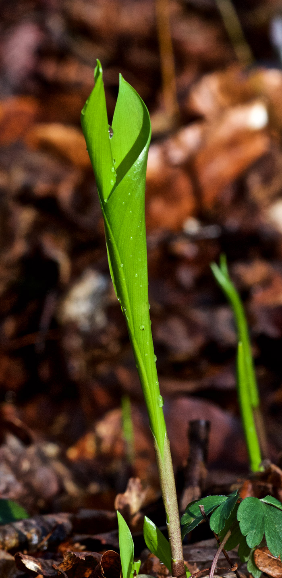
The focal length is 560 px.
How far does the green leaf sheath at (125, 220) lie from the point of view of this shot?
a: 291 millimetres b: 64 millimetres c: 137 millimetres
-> c
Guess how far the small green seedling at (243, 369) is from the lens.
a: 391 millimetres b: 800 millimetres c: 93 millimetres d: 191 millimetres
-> d
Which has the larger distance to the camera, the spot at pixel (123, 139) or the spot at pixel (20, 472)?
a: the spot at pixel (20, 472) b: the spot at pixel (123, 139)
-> a
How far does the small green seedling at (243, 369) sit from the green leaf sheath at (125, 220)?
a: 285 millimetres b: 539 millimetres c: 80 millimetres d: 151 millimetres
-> c
